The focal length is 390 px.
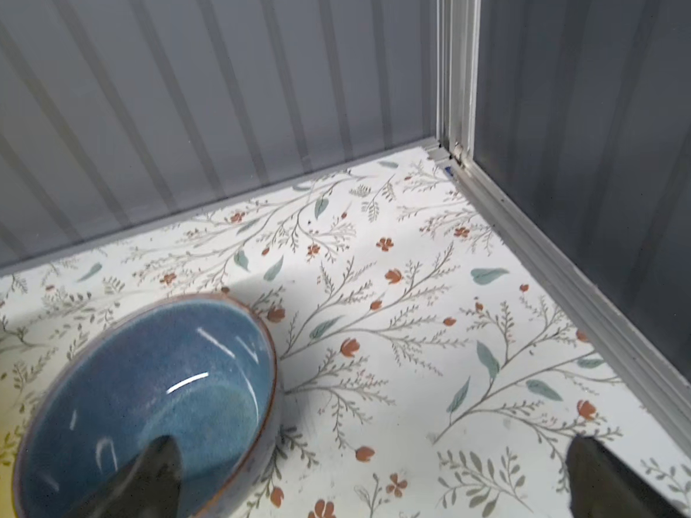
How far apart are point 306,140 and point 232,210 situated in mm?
119

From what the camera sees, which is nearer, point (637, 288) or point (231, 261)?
point (637, 288)

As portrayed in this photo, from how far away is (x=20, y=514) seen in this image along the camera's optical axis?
21.4 centimetres

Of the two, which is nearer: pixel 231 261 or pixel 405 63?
pixel 231 261

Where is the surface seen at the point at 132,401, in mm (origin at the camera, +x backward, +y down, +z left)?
(-298, 93, 148)

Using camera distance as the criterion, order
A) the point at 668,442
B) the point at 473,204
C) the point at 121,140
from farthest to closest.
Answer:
1. the point at 121,140
2. the point at 473,204
3. the point at 668,442

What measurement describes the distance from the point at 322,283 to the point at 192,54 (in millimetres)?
251

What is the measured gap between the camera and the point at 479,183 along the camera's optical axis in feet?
1.532

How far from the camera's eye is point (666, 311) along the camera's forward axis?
28.3 cm

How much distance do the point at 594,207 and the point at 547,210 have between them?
6.1 cm

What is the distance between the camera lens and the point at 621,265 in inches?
12.35

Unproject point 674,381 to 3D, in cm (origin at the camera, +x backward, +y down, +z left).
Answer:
(-28.2, 8.6, -24.8)

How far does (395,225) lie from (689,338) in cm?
25.1

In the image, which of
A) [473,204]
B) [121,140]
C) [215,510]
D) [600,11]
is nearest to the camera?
[215,510]

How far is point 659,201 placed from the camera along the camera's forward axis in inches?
10.23

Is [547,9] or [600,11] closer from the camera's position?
[600,11]

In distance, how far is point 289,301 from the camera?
0.354 meters

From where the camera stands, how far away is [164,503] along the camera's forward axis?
86 mm

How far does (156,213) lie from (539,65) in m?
0.448

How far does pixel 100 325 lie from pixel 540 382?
0.368 meters

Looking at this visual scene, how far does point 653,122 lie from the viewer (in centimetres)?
24.6

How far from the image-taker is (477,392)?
26.8 cm

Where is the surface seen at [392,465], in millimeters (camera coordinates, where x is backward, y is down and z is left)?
(-250, 119, -30)
